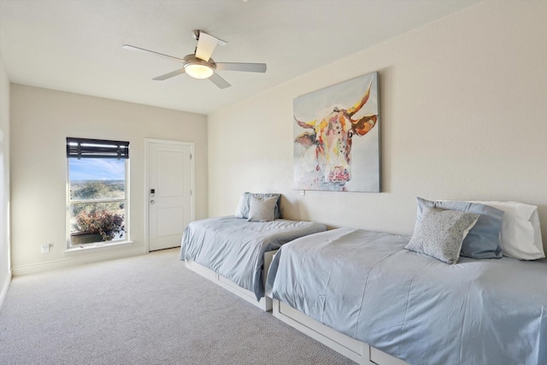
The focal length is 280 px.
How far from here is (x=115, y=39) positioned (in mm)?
2633

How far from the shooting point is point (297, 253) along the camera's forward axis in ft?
7.64

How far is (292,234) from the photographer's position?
2.97 meters

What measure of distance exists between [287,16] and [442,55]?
4.54 feet

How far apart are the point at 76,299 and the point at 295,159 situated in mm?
2943

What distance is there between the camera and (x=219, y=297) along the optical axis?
3.00 metres

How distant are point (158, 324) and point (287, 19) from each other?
2871 millimetres

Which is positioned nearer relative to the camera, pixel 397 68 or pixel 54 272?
pixel 397 68

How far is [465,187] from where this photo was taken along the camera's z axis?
2287mm

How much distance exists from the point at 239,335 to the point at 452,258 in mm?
1684

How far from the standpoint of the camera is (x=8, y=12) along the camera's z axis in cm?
220

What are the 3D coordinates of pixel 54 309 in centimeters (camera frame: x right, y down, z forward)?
(-217, 125, 274)

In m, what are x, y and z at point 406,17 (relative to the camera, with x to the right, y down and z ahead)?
(1.13, -1.41, 2.36)

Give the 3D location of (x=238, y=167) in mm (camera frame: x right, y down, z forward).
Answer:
(-615, -267, 4797)

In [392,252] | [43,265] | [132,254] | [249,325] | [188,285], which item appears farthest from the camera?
[132,254]

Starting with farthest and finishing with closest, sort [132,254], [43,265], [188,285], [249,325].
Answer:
[132,254] > [43,265] > [188,285] > [249,325]

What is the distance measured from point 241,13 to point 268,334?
2.64 m

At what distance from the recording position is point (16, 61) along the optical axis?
308 cm

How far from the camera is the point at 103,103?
444 centimetres

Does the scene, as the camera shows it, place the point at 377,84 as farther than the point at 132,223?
No

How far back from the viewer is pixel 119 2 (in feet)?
6.92

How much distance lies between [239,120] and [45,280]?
11.5 ft

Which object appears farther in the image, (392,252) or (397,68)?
(397,68)
